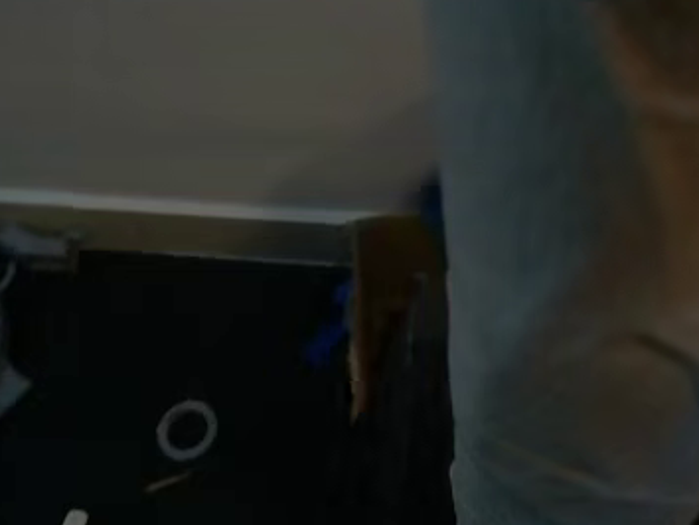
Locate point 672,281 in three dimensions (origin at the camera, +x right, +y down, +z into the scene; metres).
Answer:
(0.019, 0.001, 0.046)

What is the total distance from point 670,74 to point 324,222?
0.752 m

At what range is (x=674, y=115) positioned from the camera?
4.1cm

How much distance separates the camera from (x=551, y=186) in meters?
0.045

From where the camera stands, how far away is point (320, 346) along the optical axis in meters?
0.825

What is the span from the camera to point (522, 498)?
55mm

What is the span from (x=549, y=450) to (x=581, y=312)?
0.011 metres

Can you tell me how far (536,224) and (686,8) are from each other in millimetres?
15

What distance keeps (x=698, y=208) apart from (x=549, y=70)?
0.039ft

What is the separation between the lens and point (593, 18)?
1.57 inches

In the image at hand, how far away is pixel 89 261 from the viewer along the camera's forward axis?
35.02 inches

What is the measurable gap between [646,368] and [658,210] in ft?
0.035

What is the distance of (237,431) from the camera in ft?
2.601

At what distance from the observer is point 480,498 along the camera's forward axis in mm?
57

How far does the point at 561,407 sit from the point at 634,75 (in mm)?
22

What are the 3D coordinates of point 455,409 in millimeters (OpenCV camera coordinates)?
(8, 11, 58)

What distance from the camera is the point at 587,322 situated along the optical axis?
48 mm

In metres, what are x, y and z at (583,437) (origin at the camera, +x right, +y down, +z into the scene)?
(0.015, 0.011, 0.052)
